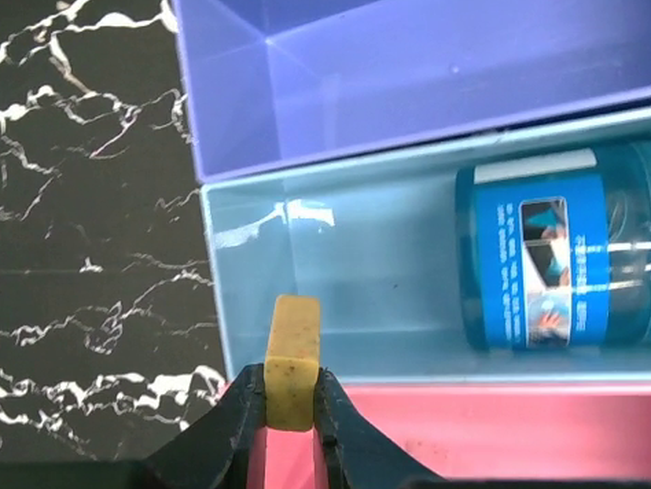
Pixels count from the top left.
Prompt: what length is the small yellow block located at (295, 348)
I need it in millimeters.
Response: close to 37 millimeters

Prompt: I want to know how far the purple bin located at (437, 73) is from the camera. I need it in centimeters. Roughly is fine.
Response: About 22 centimeters.

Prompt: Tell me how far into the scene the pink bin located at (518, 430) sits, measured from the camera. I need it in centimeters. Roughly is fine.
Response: 23 centimeters, roughly.

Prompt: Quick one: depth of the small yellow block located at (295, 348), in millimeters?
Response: I'd estimate 130 millimeters.

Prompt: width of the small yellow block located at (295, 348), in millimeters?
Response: About 13 millimeters, judging by the image.

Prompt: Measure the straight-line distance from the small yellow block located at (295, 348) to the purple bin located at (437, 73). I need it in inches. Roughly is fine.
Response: Straight line: 6 inches.

